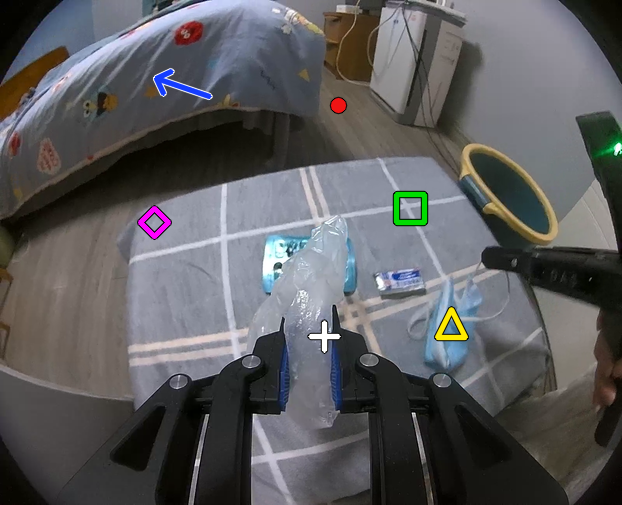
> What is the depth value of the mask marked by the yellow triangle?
19.7 centimetres.
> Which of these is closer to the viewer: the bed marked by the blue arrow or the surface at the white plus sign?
The surface at the white plus sign.
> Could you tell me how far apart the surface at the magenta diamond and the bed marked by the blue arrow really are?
46.1 centimetres.
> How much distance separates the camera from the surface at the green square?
31.3 centimetres.
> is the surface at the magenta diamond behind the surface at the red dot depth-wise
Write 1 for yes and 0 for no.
0
